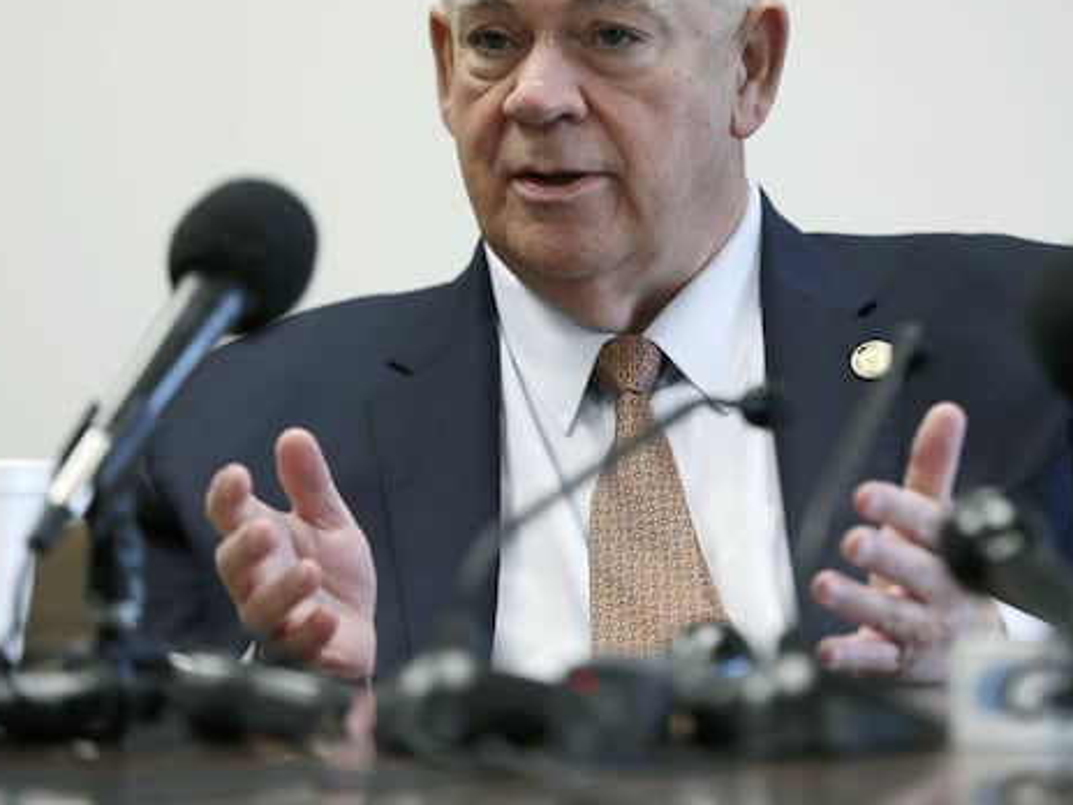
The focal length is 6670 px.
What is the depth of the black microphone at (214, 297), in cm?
283.5
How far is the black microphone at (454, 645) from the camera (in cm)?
266.7
